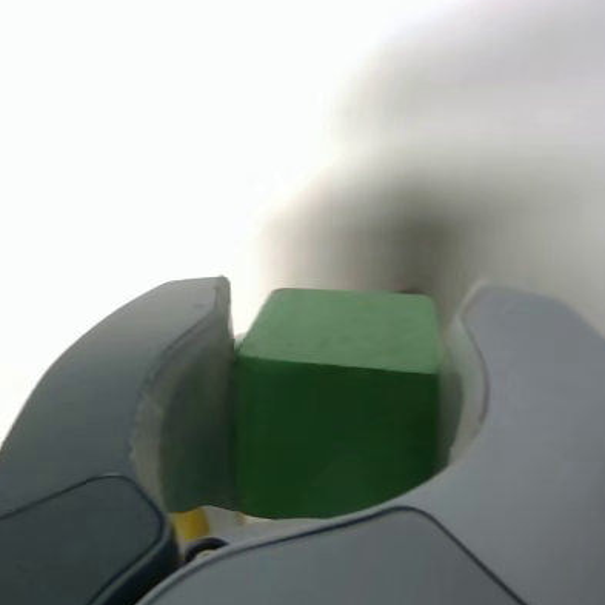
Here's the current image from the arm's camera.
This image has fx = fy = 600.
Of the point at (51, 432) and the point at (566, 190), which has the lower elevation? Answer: the point at (566, 190)
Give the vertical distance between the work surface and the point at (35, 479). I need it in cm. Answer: approximately 20.0 centimetres
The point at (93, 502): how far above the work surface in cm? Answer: approximately 20.3 centimetres
